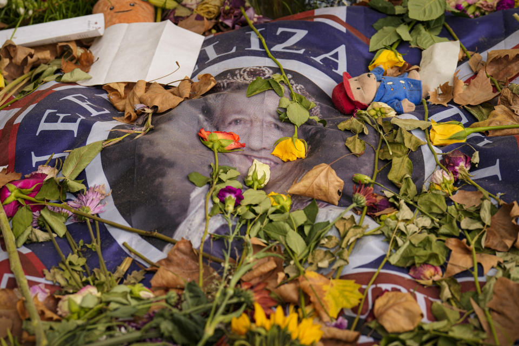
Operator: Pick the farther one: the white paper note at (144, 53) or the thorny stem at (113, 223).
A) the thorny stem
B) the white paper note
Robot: B
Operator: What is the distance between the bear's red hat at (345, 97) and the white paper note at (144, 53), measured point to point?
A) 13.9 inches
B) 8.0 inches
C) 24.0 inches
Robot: A
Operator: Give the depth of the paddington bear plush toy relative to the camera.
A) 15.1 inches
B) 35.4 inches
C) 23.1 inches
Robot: B
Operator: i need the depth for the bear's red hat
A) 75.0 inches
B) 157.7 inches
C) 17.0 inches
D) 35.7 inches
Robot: D
